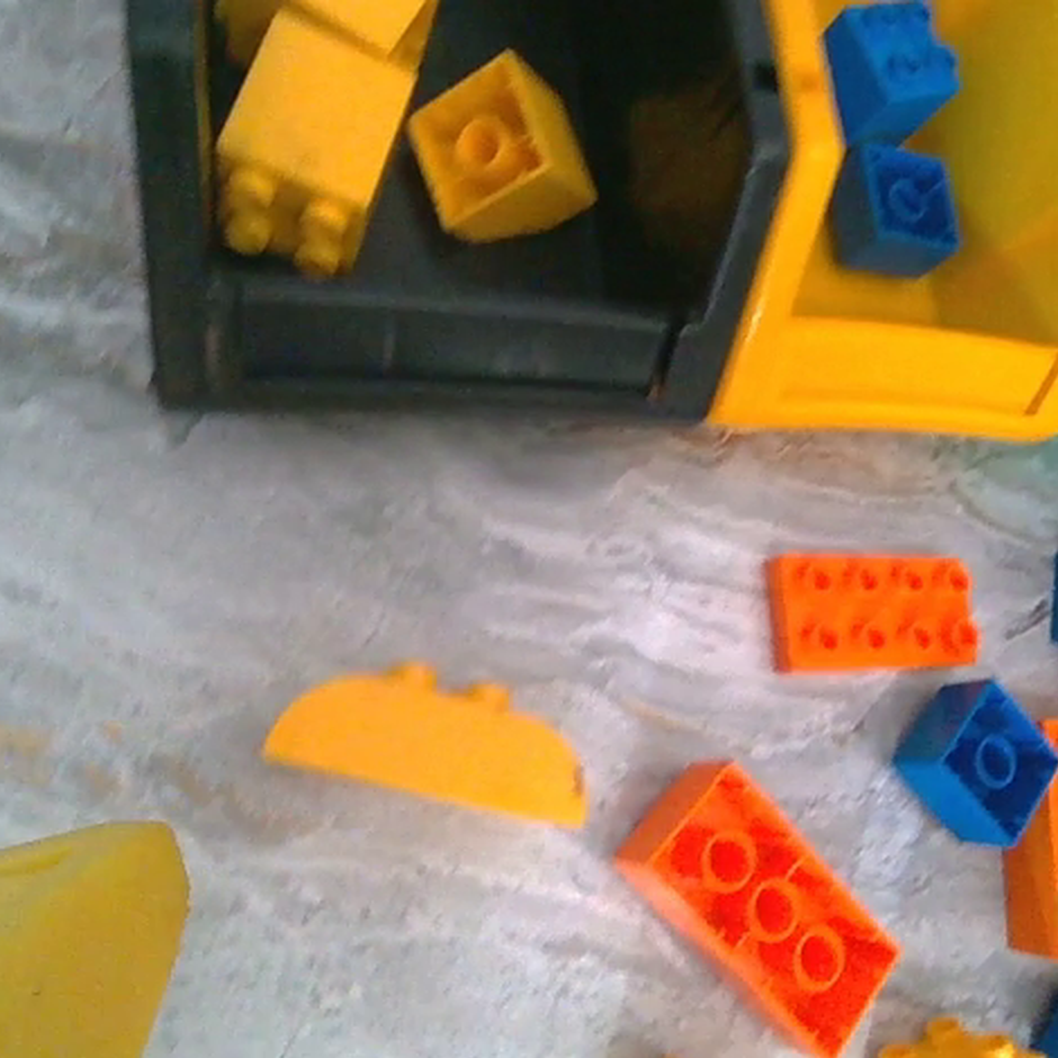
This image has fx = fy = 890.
In the frame, the orange brick at column 716, row 856 relative to the yellow lego at column 496, row 145 is on the right.
The answer for where the yellow lego at column 496, row 145 is vertically in the image relative to the orange brick at column 716, row 856 is up.
To be horizontally centred in the photo, the yellow-orange container at column 987, row 347 would need to move left.
Horizontal move in the image needed to bring the yellow-orange container at column 987, row 347 to the black container at column 606, row 314: left.
